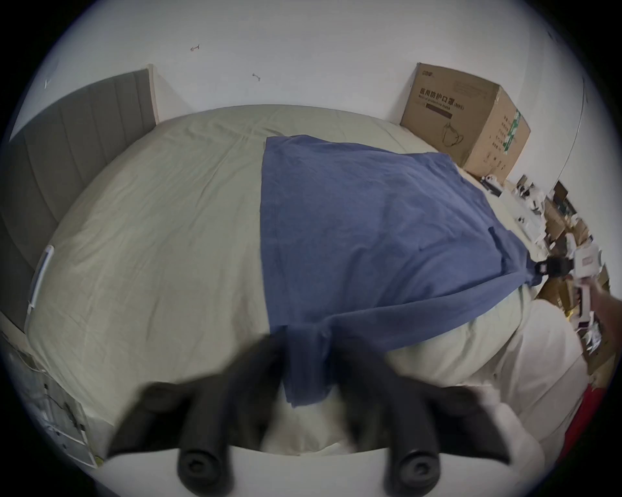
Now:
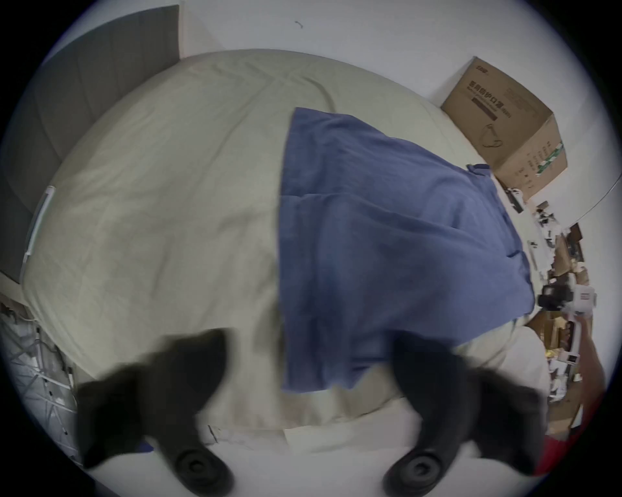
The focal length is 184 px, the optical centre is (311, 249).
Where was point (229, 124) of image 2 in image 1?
[204, 183]
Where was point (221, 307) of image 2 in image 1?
[209, 343]
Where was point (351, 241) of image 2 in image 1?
[323, 266]
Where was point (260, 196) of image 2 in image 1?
[235, 242]
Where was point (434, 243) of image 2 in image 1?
[409, 250]
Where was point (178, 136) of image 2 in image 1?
[161, 198]
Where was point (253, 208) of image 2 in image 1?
[230, 253]
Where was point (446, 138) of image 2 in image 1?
[409, 153]
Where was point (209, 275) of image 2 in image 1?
[196, 316]
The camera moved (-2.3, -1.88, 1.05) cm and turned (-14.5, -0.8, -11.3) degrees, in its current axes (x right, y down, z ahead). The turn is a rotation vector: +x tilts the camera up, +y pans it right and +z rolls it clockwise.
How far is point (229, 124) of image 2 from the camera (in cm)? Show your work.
Same point in image 1: (204, 183)
Lens distortion: too large to triangulate
Depth: about 20.9 cm
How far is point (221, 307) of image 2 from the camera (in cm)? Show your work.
Same point in image 1: (209, 343)
Lens distortion: too large to triangulate
Depth: about 12.8 cm
